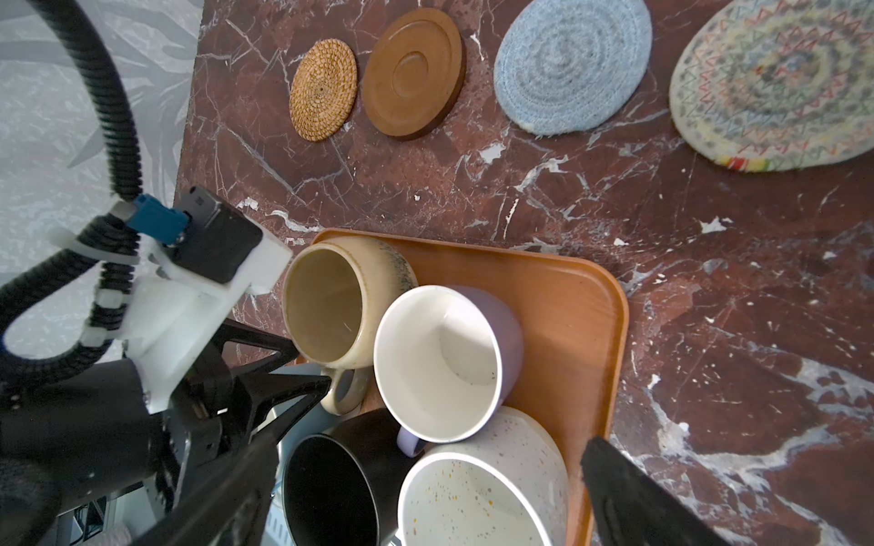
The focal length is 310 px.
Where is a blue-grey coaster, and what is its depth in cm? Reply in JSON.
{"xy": [571, 59], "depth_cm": 22.7}
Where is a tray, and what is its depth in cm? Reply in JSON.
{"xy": [562, 294], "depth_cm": 22.9}
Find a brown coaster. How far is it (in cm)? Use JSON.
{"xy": [414, 73], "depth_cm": 29.3}
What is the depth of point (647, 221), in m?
0.208
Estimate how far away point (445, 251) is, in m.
0.276
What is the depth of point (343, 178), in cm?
34.3
